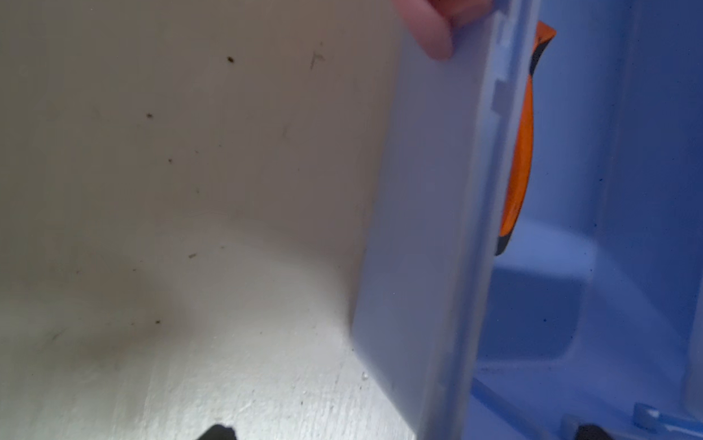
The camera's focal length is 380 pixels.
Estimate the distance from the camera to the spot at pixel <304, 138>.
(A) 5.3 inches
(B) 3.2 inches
(A)
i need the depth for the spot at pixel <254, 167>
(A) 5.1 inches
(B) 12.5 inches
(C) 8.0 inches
(A)
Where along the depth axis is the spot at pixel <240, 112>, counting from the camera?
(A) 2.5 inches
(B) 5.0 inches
(B)
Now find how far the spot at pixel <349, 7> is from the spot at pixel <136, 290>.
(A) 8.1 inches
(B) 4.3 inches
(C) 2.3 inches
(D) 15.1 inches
(B)
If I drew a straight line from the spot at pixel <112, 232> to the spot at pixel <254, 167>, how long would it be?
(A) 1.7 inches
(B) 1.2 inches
(A)
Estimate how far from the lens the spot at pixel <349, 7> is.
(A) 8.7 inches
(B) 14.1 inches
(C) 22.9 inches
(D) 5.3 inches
(D)
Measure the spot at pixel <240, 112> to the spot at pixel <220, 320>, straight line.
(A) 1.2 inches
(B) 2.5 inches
(B)
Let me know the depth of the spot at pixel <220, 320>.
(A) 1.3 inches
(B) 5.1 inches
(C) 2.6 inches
(B)
